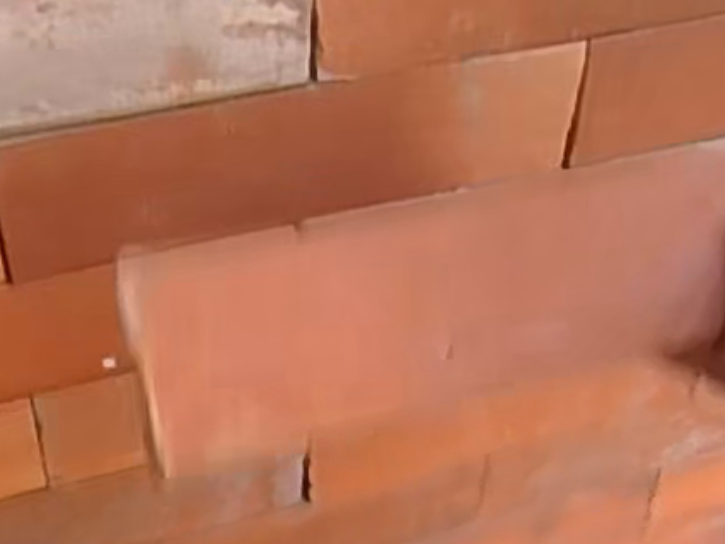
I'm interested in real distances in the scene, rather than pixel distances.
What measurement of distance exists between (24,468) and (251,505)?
12.4 cm

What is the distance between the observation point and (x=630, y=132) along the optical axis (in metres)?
0.47

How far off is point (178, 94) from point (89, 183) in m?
0.05

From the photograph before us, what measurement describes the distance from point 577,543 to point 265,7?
456mm

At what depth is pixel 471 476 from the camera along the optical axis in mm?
597

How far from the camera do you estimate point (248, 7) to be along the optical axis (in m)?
0.36

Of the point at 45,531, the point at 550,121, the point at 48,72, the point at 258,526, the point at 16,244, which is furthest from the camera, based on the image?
the point at 258,526

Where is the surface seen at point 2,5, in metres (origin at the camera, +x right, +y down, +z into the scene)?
(-0.112, -0.083, 0.329)

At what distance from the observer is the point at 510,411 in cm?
56.8

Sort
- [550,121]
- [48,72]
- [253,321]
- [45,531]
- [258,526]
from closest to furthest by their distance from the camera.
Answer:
[253,321] < [48,72] < [550,121] < [45,531] < [258,526]

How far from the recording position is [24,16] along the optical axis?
33.4 centimetres

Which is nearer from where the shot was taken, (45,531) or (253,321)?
(253,321)

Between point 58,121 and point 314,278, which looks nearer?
point 314,278

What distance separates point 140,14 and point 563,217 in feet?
0.51

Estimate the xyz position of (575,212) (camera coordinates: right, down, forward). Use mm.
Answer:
(70, -20, 358)

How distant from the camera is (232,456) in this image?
12.44 inches

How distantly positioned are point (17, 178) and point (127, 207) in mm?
43

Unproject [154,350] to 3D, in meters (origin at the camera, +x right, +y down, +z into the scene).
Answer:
(-0.060, 0.023, 0.306)

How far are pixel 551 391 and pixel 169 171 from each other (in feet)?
0.87

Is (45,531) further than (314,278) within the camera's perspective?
Yes

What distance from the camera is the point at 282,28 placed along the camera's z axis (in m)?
0.37

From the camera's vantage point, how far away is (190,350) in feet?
1.01

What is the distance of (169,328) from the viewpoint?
1.006 feet
